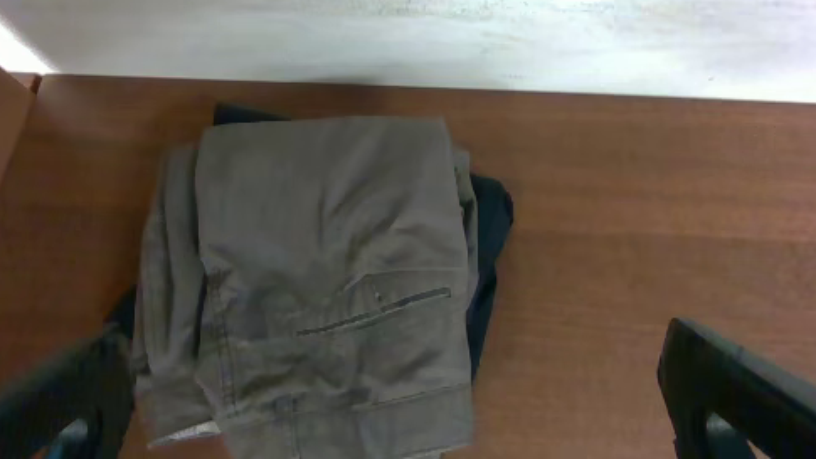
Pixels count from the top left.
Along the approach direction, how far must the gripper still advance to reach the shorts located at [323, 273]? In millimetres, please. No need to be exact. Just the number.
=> 266
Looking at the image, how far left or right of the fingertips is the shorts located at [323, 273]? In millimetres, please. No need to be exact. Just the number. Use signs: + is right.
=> -59
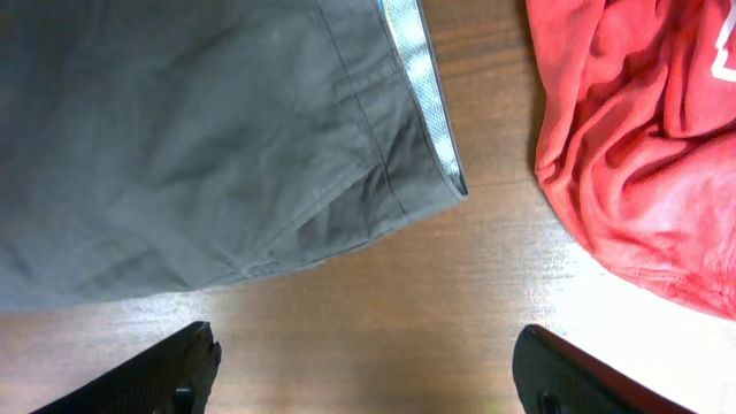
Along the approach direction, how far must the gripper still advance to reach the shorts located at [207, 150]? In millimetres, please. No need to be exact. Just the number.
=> 189
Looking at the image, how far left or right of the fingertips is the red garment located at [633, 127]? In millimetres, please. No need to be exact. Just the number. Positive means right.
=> 144
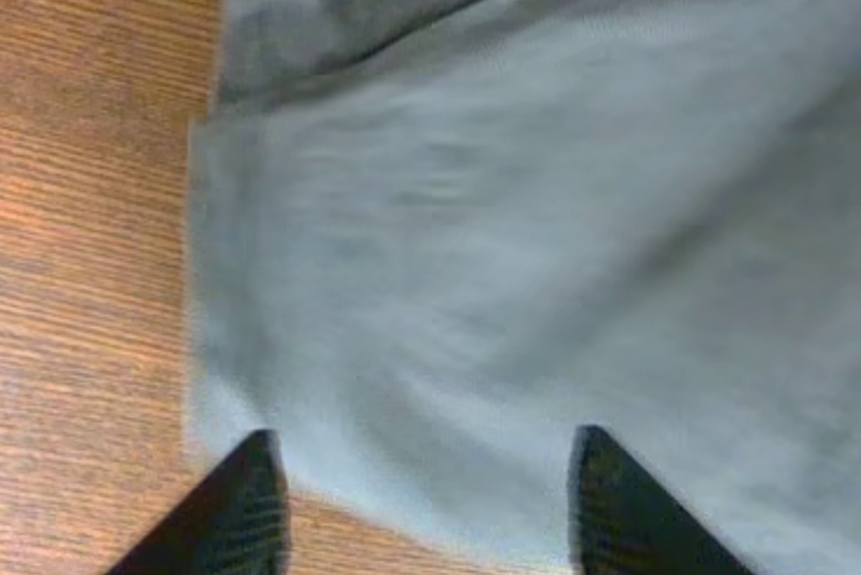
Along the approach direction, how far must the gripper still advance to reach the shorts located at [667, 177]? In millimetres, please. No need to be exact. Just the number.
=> 128
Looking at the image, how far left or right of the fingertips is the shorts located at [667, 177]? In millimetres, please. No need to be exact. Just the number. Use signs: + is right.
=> 67
